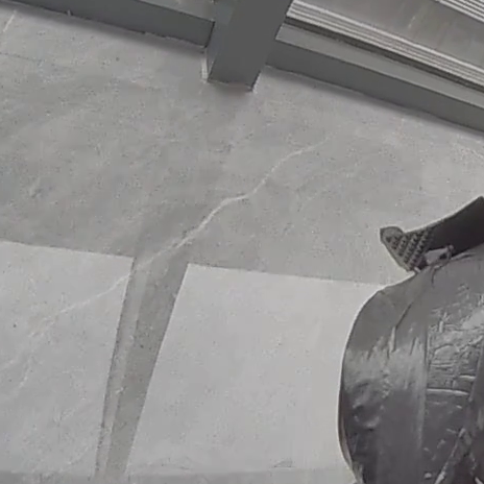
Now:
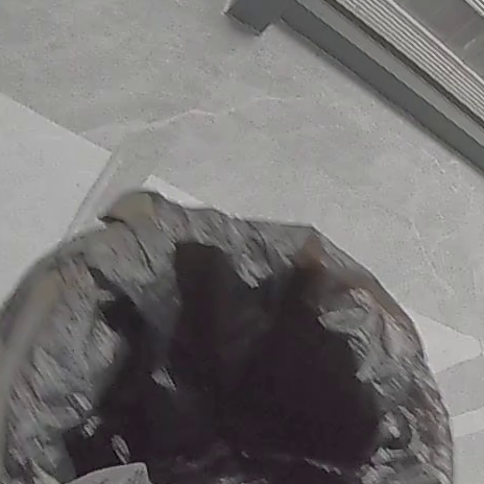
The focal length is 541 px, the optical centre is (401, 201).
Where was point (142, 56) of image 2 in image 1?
[145, 162]
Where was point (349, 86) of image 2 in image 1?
[360, 109]
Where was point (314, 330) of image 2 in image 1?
out of view
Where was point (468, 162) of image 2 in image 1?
out of view
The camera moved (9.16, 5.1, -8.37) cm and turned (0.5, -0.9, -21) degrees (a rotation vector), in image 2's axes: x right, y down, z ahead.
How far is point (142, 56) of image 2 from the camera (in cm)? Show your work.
Same point in image 1: (145, 162)
Lens distortion: too large to triangulate
Depth by eye ~ 60.0 cm
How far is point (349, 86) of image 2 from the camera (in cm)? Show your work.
Same point in image 1: (360, 109)
Lens distortion: small
With the camera's turn undone = (360, 109) rotated by (-0.5, 0.9, 21) degrees = (403, 107)
Shift in x = 403 - 349 = 54 px
Pixels from centre = 403 - 401 = 2 px
Depth = (focal length * move right - pixels from centre * move ahead) / shift = (541 * 9.16 - 2 * (-8.37)) / 54 = (4955.56 - (-16.74)) / 54 = 4972.3 / 54 = 92.1 cm
